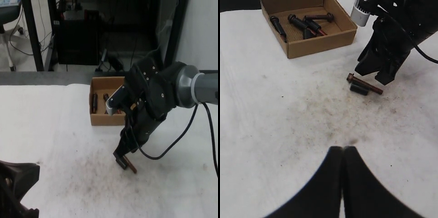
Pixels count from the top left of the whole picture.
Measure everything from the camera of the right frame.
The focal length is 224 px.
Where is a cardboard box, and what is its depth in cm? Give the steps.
Location: (322, 40)
Endpoints: (271, 29), (356, 29)
Apparent span = 356 − 271 = 85 px
Actual span ≈ 17.4 cm
Depth = focal length × actual span / apparent span = 224 × 17.4 / 85 = 45.9 cm
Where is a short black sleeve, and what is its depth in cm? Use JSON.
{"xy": [359, 89], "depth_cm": 41.1}
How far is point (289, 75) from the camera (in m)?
0.418
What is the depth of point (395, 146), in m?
0.371
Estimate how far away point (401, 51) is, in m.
0.345
